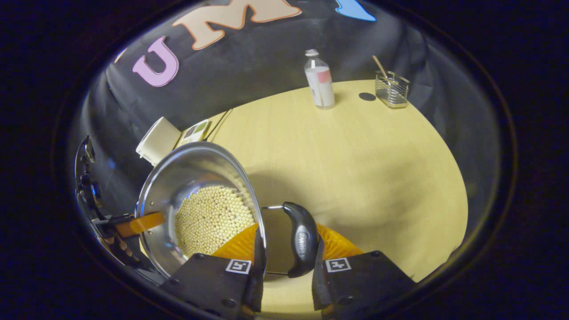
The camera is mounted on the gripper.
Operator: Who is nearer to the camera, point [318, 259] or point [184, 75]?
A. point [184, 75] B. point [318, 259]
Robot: B.
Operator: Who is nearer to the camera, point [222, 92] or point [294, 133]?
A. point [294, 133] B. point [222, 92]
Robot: A.
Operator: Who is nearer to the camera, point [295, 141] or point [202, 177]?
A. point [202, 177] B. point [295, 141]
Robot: A.
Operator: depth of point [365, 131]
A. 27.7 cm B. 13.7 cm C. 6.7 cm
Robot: A.
